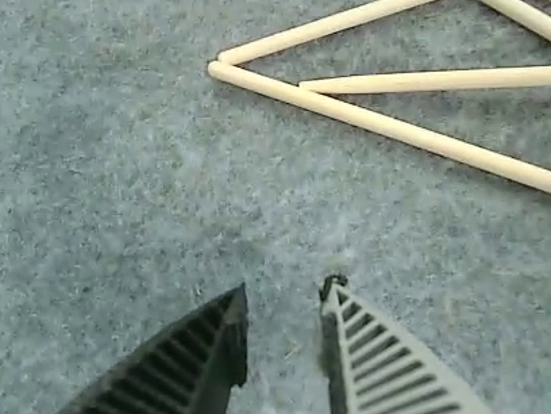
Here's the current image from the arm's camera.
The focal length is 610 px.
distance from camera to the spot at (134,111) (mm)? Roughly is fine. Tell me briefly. I'd say 215 millimeters.
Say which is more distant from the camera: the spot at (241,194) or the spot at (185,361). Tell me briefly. Looks like the spot at (241,194).
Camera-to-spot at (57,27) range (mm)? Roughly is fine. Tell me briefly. 237 millimeters from the camera.
